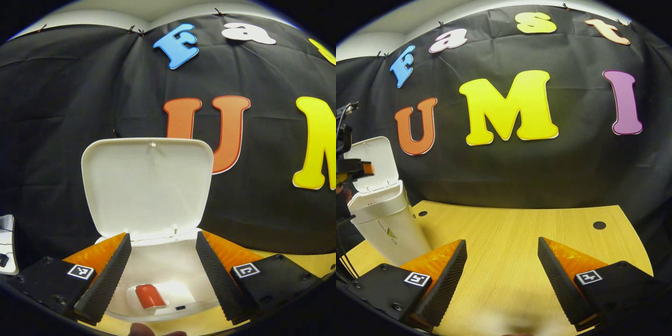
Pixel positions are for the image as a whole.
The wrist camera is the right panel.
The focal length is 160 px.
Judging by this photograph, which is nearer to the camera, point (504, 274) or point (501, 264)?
point (504, 274)

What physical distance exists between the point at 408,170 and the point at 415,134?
24.2 cm

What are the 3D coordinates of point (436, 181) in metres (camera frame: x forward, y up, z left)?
(0.704, -0.075, 0.337)

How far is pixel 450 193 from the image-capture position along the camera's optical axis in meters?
0.72

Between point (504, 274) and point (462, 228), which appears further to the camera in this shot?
point (462, 228)

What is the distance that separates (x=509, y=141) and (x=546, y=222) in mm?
386

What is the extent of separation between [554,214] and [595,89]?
59.1 centimetres

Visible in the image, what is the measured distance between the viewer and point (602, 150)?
465 millimetres

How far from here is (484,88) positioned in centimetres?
50.5

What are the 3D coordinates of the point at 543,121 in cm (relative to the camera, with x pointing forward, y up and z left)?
(48.7, 18.3, -13.4)

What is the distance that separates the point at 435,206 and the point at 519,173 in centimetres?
52.8

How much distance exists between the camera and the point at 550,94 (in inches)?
17.79

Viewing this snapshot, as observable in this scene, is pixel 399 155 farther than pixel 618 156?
Yes

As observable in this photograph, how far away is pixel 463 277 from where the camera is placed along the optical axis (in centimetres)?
32.0

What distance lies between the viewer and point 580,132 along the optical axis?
1.518ft

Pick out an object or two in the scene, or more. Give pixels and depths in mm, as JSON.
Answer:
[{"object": "bin", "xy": [387, 223], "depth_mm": 294}, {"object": "wooden desktop", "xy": [511, 235], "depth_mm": 509}, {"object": "lid", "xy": [373, 161], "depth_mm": 390}]

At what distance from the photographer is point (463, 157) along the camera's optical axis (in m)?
0.62

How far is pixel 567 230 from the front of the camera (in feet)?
1.59
